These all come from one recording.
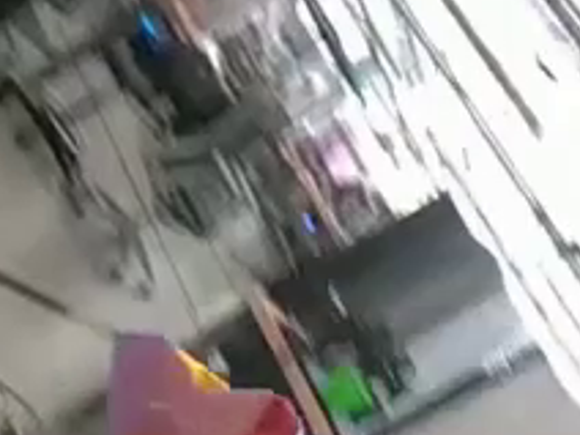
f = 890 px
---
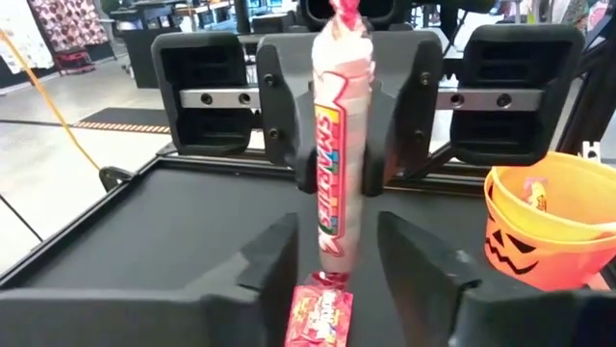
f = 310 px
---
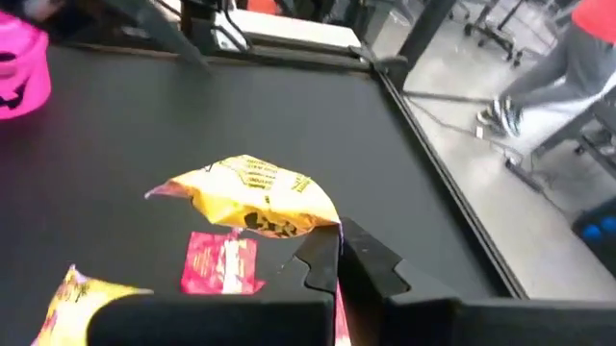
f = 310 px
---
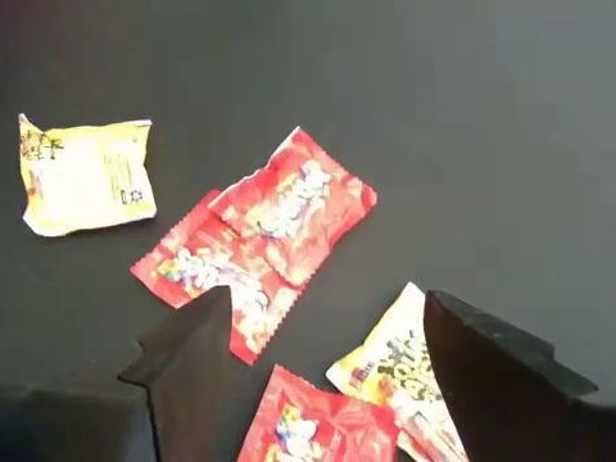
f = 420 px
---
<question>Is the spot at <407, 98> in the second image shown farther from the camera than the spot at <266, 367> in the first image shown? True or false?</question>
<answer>False</answer>
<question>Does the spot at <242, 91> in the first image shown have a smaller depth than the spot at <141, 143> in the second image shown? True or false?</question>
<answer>False</answer>
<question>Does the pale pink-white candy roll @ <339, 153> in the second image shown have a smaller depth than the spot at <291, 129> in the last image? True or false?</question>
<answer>True</answer>
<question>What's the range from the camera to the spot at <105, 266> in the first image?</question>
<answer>About 14.3 feet</answer>
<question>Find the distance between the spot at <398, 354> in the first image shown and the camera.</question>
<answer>About 10.9 feet</answer>
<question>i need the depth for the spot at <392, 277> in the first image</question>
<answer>About 12.3 feet</answer>
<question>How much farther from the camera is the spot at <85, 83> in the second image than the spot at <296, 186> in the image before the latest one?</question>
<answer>14.1 feet</answer>
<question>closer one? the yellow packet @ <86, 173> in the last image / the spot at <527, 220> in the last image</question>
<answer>The yellow packet @ <86, 173> in the last image</answer>
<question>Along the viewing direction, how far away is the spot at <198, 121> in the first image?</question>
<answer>About 14.7 feet</answer>
